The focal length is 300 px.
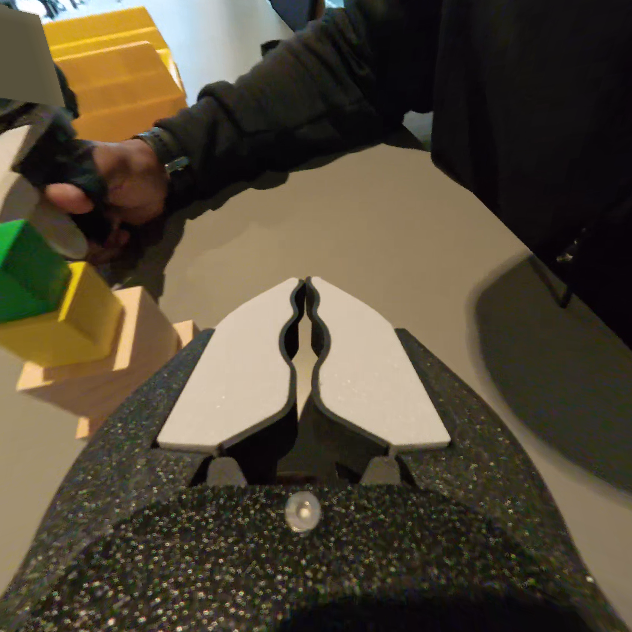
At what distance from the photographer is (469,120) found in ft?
0.855

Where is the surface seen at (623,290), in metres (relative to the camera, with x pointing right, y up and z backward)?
(0.189, 0.016, -0.192)

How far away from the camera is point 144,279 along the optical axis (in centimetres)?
25.1

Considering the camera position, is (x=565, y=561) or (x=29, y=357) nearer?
(x=565, y=561)

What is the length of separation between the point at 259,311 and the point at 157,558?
0.230 ft

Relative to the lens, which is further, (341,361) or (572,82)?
(572,82)

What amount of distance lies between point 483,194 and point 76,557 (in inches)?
13.20

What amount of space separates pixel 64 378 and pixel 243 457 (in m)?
0.082

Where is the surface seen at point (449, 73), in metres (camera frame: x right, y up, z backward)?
(0.115, 0.211, -0.259)

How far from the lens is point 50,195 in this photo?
0.165 metres

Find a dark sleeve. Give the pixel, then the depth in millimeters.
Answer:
(297, 103), 297 millimeters

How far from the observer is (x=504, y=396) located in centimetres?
18.2

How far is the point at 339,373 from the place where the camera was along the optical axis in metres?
0.082

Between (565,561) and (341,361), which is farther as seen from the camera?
(341,361)

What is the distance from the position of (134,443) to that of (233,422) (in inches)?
0.81

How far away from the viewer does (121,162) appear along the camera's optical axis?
0.717 feet

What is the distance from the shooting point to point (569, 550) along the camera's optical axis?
53 millimetres

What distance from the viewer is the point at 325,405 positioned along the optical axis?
73 millimetres
